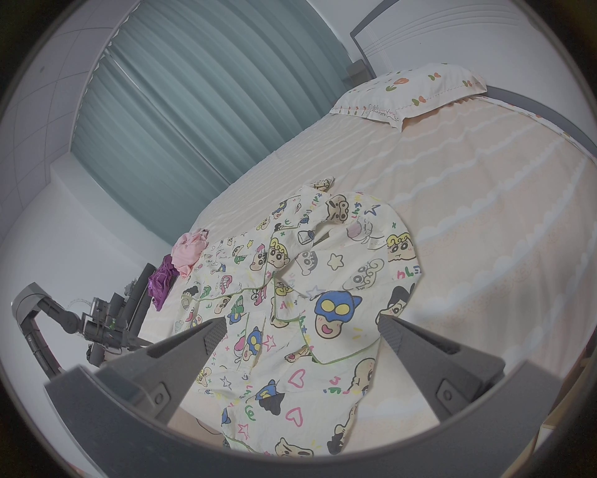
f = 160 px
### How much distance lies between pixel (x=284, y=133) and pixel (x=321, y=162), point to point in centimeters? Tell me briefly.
Somewhere around 115.5 centimeters.

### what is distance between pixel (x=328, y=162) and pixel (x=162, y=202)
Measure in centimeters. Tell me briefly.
About 225.0 centimeters apart.

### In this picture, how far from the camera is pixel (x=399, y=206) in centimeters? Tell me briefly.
Roughly 20.5 centimeters from the viewpoint.

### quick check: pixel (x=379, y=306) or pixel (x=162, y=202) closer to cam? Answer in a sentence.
Pretty sure it's pixel (x=379, y=306).

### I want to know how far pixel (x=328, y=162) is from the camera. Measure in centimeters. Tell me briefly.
Depth: 42.6 centimeters.

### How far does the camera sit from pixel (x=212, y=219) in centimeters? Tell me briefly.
89.2 centimeters or so.

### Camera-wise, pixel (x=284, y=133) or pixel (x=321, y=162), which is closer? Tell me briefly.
Pixel (x=321, y=162).

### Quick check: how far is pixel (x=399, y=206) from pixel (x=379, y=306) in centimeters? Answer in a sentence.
It's about 14.9 centimeters.

